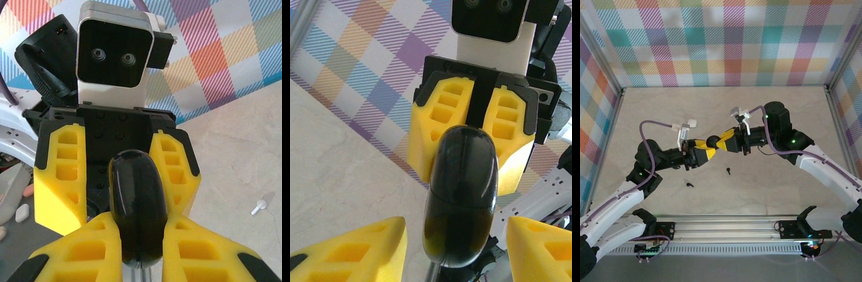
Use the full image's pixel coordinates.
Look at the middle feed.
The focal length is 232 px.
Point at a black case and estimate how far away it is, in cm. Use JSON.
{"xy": [461, 188], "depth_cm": 6.2}
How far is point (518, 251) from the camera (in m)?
0.077
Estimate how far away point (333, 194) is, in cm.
47.3
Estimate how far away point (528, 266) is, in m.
0.068
